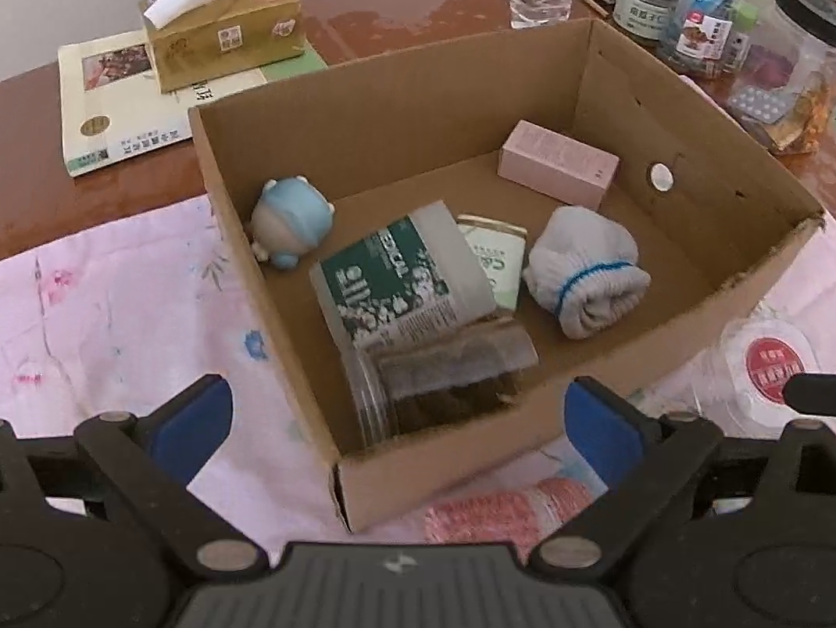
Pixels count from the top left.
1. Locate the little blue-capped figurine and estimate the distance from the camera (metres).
(289, 220), 0.33 metres
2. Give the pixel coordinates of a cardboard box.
(680, 95)
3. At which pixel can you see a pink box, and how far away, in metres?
(559, 161), 0.39 metres
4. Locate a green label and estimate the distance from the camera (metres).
(398, 278), 0.29 metres
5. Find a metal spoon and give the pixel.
There isn't a metal spoon in this view.
